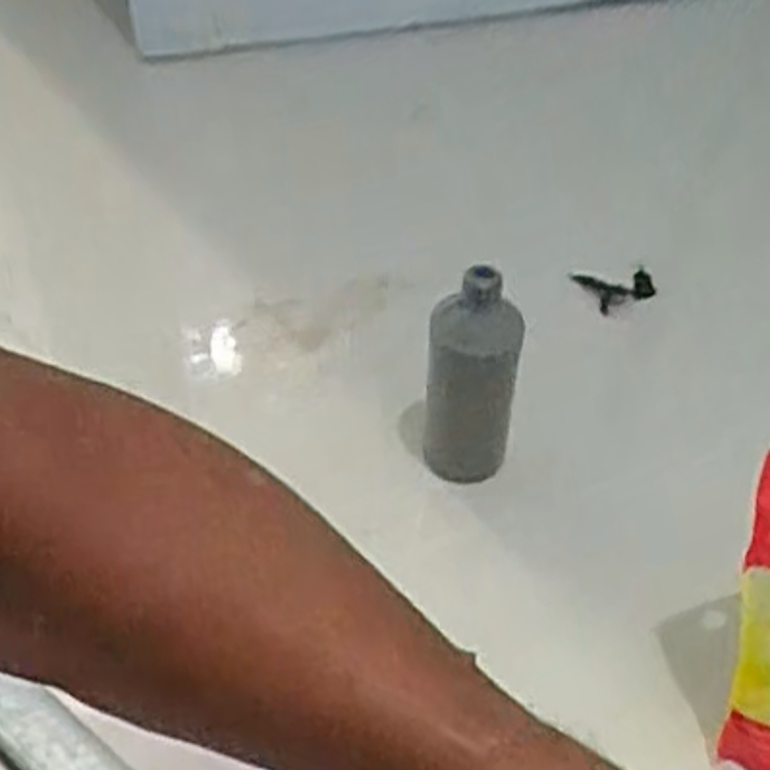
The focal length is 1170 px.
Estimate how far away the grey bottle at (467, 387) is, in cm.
94.3
